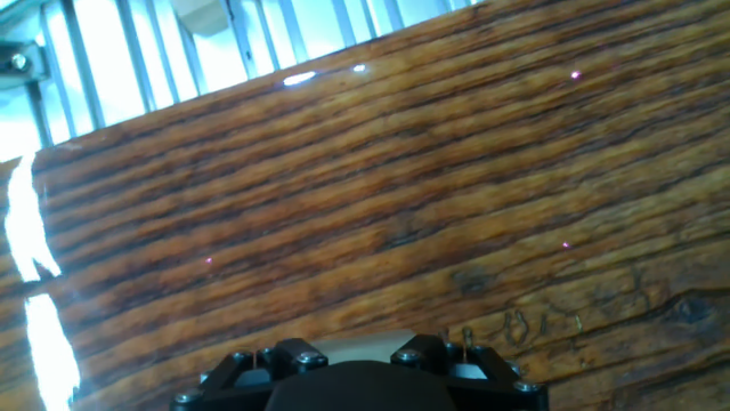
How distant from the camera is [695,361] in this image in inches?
15.77

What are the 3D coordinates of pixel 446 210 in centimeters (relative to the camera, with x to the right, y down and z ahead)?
(6.0, 0.8, 39.8)

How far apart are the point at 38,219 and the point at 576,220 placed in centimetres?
40.7

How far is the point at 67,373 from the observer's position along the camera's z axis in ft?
1.243

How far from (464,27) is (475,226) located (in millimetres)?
156

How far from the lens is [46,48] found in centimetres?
39.0

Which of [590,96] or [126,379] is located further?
[590,96]

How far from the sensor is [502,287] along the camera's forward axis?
1.303ft

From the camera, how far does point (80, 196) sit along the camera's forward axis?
1.264ft

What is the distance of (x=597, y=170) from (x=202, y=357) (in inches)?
13.14

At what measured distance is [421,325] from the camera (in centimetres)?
39.3

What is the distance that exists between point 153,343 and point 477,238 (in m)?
0.255

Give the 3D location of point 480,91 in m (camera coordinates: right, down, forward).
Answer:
(0.088, -0.085, 0.404)

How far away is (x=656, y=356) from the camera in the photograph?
39.9 cm

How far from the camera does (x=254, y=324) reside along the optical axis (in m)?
0.387

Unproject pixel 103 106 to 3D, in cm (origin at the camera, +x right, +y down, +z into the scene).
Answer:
(-20.0, -7.1, 39.0)

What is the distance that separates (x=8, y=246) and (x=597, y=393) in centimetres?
45.5

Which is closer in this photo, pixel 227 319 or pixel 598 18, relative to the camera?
pixel 227 319

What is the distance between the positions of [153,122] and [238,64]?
0.256 feet

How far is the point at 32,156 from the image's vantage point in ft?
1.264
